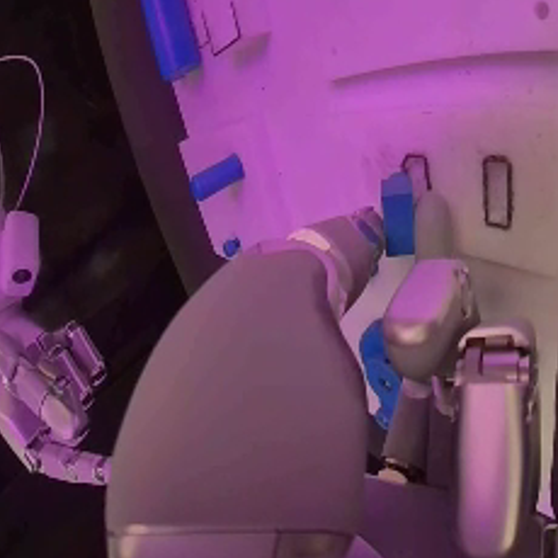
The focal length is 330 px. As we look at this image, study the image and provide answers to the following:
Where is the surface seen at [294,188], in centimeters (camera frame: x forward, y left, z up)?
(22.1, -1.0, 4.9)

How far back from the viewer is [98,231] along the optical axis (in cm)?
93.2

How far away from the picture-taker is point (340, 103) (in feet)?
0.519

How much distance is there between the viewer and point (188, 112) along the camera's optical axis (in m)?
0.307

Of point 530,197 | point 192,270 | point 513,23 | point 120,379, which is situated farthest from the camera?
point 120,379

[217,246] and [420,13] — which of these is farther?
[217,246]

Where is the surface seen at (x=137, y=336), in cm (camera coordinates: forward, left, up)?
(108.2, 48.2, -14.6)

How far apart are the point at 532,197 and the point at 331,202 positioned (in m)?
0.118

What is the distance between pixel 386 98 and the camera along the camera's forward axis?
0.136 metres

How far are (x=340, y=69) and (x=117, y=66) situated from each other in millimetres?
430

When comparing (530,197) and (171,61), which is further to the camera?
(171,61)

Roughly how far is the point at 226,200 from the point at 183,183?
5.51 inches

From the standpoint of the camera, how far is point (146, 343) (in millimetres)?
1093

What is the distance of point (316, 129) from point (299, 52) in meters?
0.036

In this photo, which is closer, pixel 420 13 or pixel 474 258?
pixel 420 13

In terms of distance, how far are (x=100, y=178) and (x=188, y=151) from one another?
713mm

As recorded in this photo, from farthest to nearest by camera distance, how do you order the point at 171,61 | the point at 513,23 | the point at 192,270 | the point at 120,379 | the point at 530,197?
the point at 120,379 → the point at 192,270 → the point at 171,61 → the point at 530,197 → the point at 513,23

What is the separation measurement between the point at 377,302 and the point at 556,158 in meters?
0.134

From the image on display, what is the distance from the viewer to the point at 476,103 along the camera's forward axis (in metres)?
0.102

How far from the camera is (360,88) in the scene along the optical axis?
0.145 metres

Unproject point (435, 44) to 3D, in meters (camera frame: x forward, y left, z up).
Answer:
(0.101, -0.054, 0.071)

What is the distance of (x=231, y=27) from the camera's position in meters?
0.171

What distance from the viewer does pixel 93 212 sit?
90.3 centimetres
